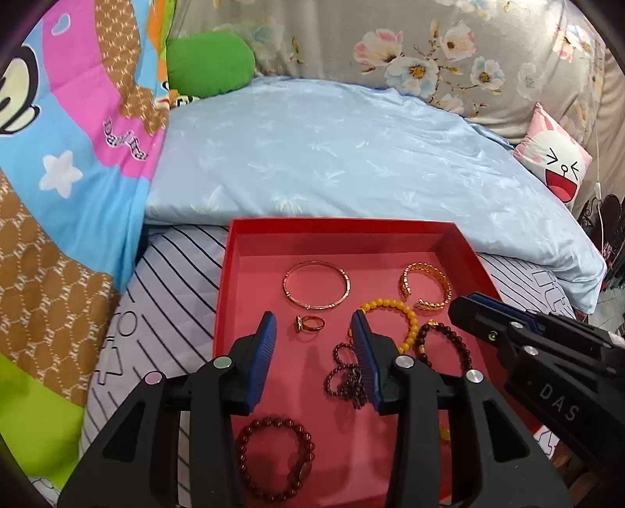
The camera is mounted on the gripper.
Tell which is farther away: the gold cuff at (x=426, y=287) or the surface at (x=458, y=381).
the gold cuff at (x=426, y=287)

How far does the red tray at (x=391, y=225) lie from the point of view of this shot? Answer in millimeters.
232 mm

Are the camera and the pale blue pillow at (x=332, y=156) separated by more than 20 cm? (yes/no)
yes

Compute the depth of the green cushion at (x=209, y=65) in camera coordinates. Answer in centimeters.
52.2 cm

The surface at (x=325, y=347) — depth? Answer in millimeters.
186 mm

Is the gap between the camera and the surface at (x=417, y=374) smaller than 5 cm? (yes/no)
no

